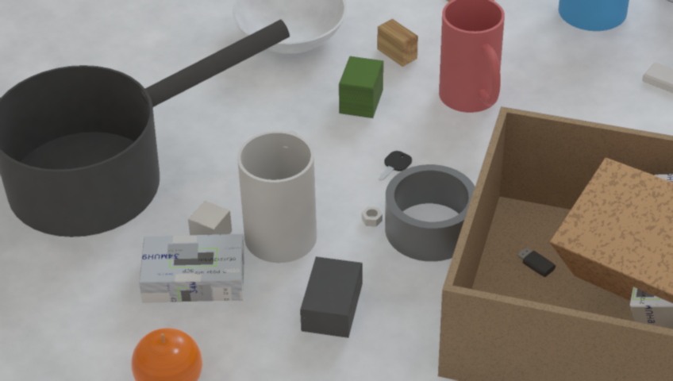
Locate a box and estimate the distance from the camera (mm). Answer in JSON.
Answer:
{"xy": [331, 297], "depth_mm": 1361}

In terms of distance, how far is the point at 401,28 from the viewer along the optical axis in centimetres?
166.1

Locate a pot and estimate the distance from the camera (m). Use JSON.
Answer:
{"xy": [94, 132], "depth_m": 1.586}

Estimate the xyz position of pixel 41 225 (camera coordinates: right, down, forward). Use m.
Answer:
(-0.306, 0.036, 1.469)

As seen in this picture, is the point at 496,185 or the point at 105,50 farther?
the point at 105,50

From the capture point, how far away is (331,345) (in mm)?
1359

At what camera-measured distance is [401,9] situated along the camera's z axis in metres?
1.751

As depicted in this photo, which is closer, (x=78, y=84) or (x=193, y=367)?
(x=193, y=367)

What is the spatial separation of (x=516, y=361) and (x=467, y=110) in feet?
1.327

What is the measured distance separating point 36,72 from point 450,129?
1.623 ft

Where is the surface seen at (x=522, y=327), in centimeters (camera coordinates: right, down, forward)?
(16.4, 12.1, 125.0)

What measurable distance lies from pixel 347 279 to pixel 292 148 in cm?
14.9

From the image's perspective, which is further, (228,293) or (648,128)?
(648,128)

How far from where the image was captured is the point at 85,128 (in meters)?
1.582

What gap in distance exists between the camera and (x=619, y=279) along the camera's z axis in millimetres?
1289

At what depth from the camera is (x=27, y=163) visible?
1551mm

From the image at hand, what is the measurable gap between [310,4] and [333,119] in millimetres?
203

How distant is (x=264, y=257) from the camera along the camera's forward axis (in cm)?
143.9

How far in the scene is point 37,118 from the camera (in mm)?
1549
